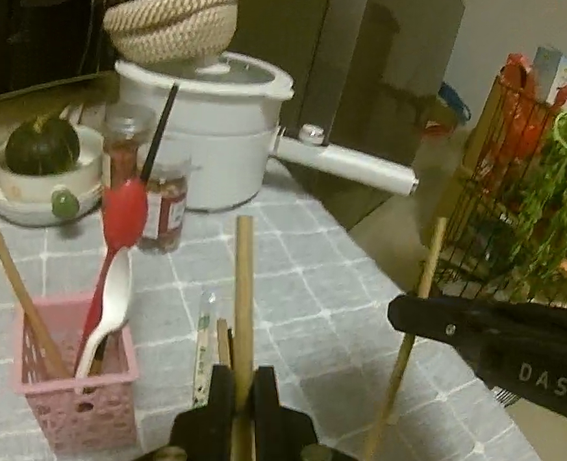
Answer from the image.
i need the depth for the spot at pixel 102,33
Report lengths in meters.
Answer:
0.541 m
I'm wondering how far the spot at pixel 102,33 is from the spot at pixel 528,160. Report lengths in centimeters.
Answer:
67.9 cm
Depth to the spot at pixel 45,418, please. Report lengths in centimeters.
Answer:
19.7 cm
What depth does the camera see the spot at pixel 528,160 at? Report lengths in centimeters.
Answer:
51.1 cm
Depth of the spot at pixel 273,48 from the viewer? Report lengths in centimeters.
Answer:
68.1 cm
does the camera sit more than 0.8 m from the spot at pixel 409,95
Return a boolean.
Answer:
True
